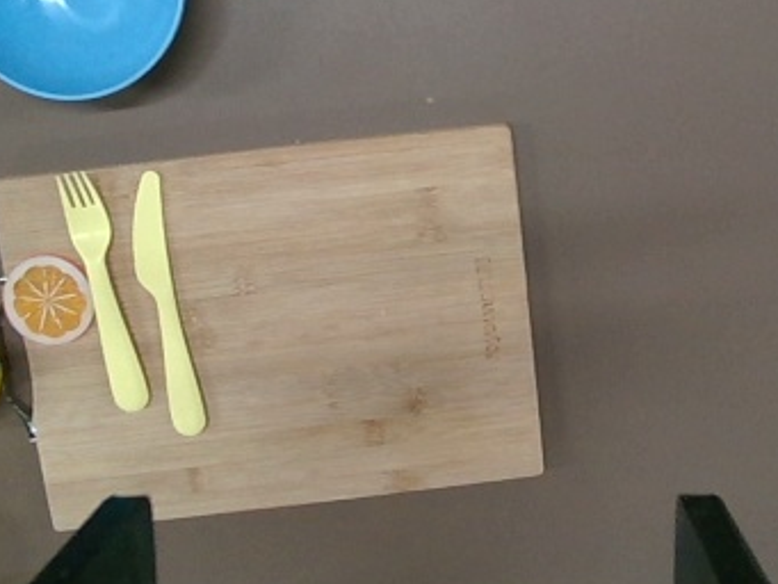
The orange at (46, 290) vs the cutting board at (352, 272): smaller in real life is the orange.
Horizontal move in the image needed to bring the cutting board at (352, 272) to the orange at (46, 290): left.
